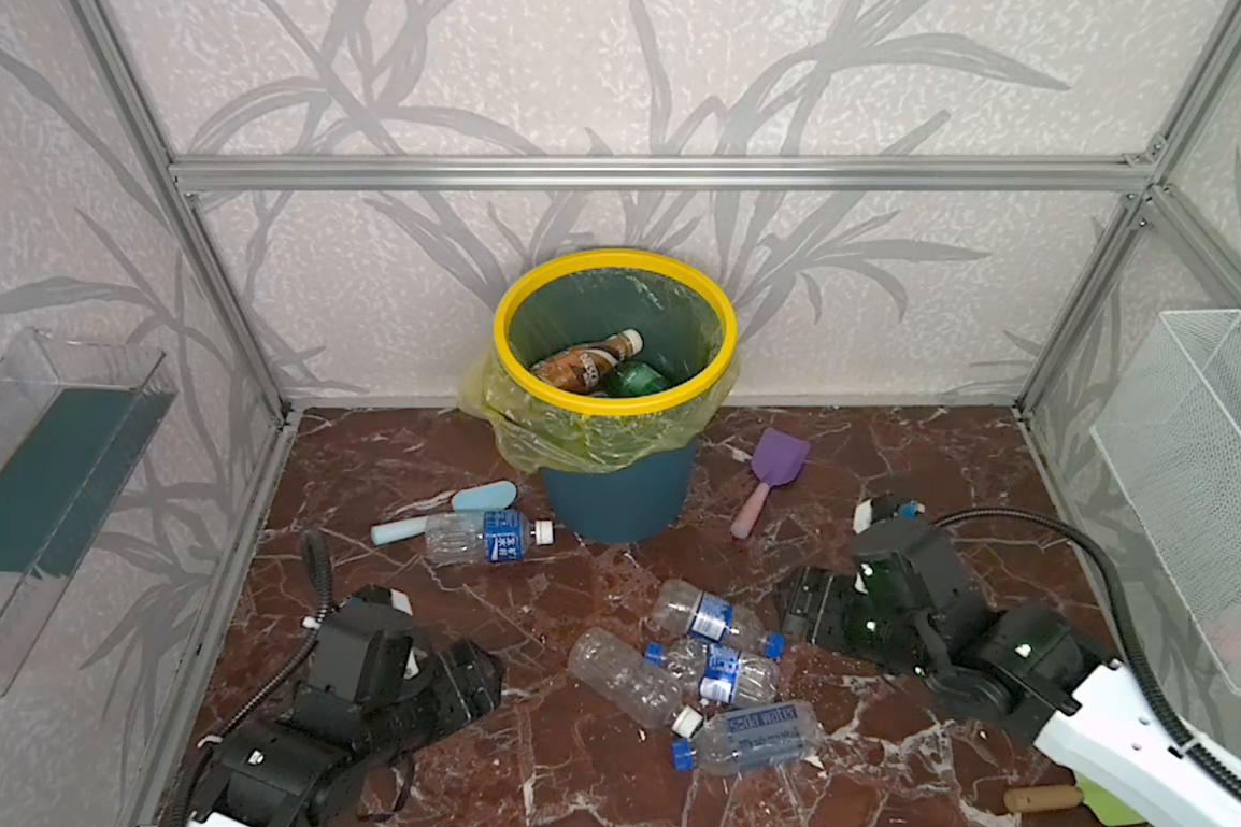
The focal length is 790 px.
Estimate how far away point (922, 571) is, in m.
0.547
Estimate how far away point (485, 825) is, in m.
0.841
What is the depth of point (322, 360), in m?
1.226
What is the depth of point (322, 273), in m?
1.101
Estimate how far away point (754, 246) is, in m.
1.086
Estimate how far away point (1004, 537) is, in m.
1.086
